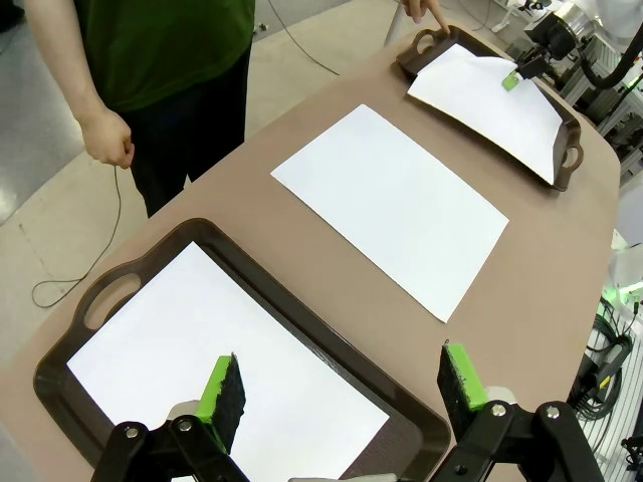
After a horizontal flip (left swapped with right), which half of the image would the part of the paper near (429,231) be in, left or right?

Left

To move the paper near (429,231) closer to the middle of the picture, which way would it have to go, right or left?

Left

